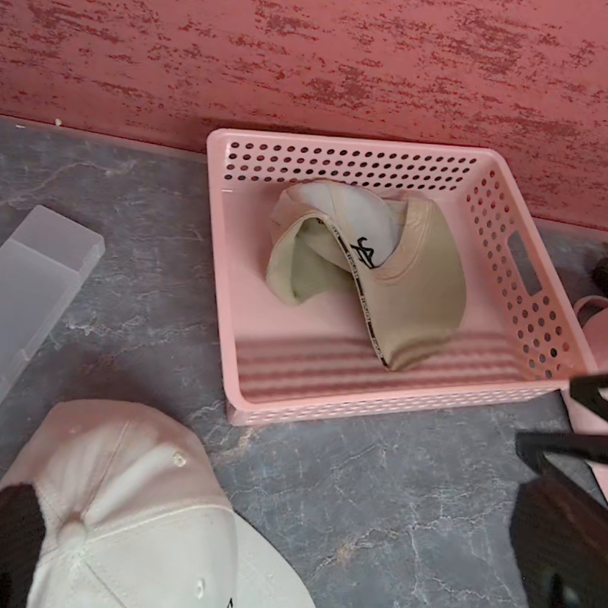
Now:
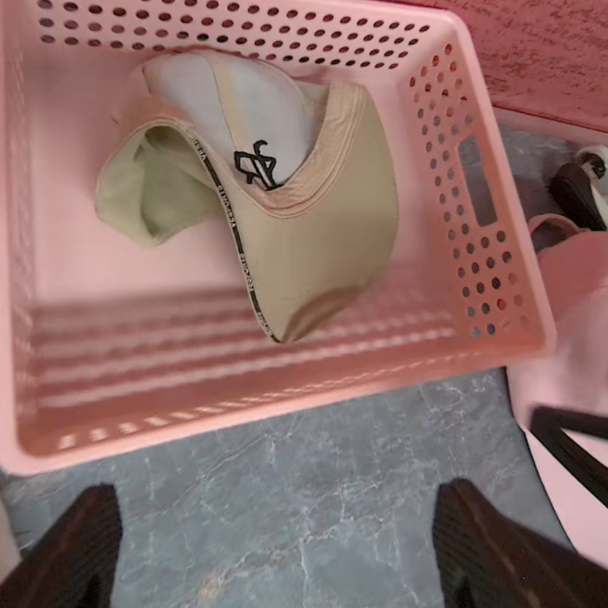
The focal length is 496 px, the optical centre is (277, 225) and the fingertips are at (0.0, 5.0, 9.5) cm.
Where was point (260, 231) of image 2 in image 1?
[372, 290]
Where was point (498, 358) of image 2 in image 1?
[551, 380]
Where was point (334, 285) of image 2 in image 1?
[422, 334]
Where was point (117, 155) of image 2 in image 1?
[283, 238]
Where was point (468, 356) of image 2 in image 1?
[527, 380]
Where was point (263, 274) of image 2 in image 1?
[376, 317]
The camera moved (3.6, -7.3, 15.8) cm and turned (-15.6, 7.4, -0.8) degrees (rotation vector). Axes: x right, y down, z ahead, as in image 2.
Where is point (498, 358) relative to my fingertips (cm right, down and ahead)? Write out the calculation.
In image 1: (551, 380)
Lens distortion: small
Corrected for the turn = (551, 380) rotated by (15.6, -7.4, 0.8) degrees = (461, 238)
Disparity in y = 238 - 358 = -120 px
Pixels from centre = 238 - 225 = 13 px
Depth = (focal length × move down - pixels from centre × move ahead) / disparity = (496 × (-7.3) - 13 × 15.8) / (-120) = (-3620.8 - 205.4) / (-120) = -3826.2 / (-120) = 31.9 cm
Right of the camera ≈ 14.2 cm
Down from the camera ≈ 8.0 cm
Offset = (right, down, depth) - fingertips = (14.2, 8.0, 31.9) - (0.0, 5.0, 9.5) = (14.2, 3.0, 22.4) cm
Between the fingers? no
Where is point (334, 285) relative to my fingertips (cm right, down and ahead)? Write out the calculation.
In image 1: (422, 334)
Lens distortion: small
Corrected for the turn = (422, 334) rotated by (15.6, -7.4, 0.8) degrees = (351, 197)
Disparity in y = 197 - 285 = -88 px
Pixels from centre = 197 - 225 = -28 px
Depth = (focal length × move down - pixels from centre × move ahead) / disparity = (496 × (-7.3) - (-28) × 15.8) / (-88) = (-3620.8 - (-442.4)) / (-88) = -3178.4 / (-88) = 36.1 cm
Right of the camera ≈ 4.2 cm
Down from the camera ≈ 4.1 cm
Offset = (right, down, depth) - fingertips = (4.2, 4.1, 36.1) - (0.0, 5.0, 9.5) = (4.2, -0.9, 26.6) cm
Between the fingers? no
